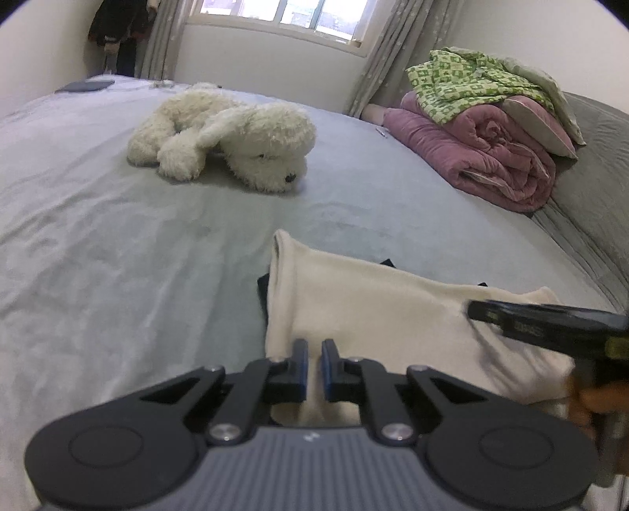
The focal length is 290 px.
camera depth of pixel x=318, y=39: 1.734 meters.
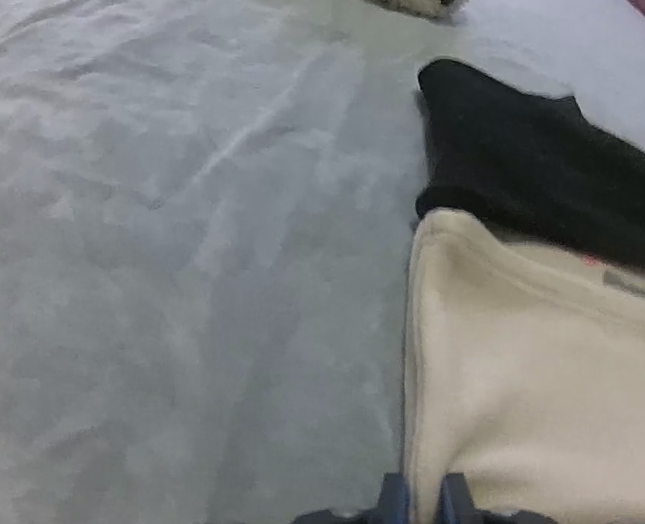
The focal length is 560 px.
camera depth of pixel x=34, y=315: 0.187 meters.
